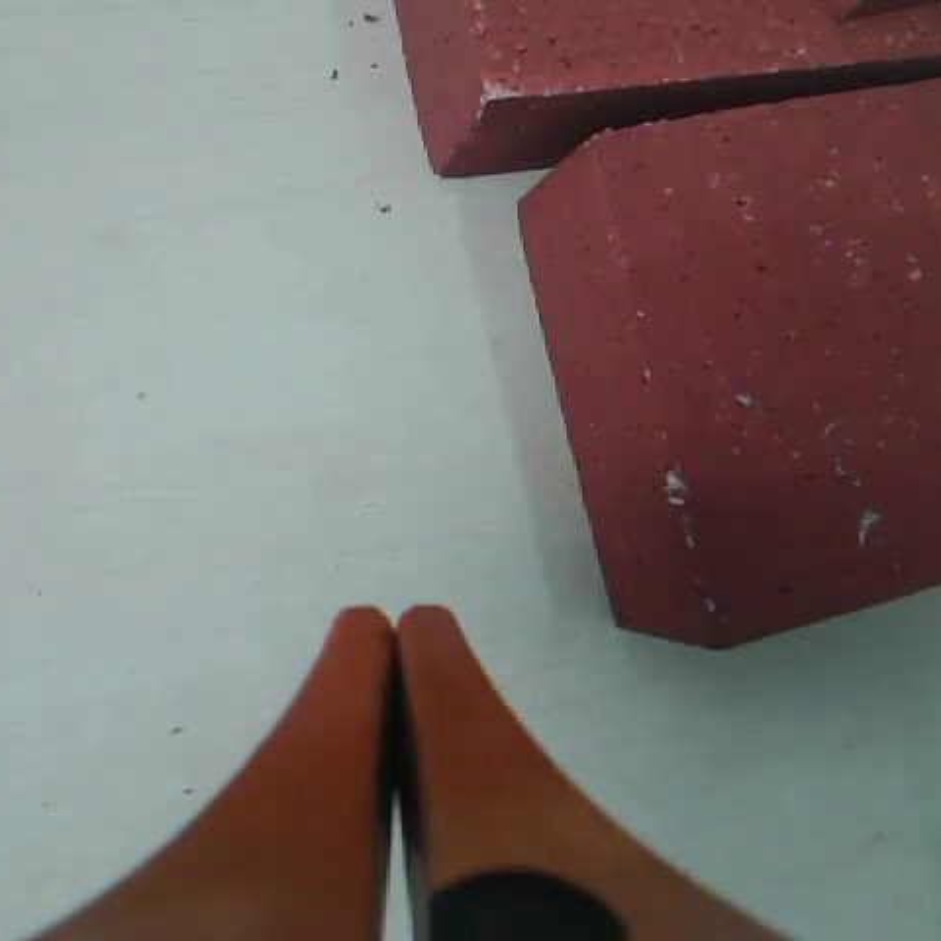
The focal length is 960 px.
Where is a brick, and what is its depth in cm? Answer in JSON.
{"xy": [775, 283], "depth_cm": 22.3}
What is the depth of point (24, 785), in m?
0.22
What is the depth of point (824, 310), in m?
0.23
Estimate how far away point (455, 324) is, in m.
0.26
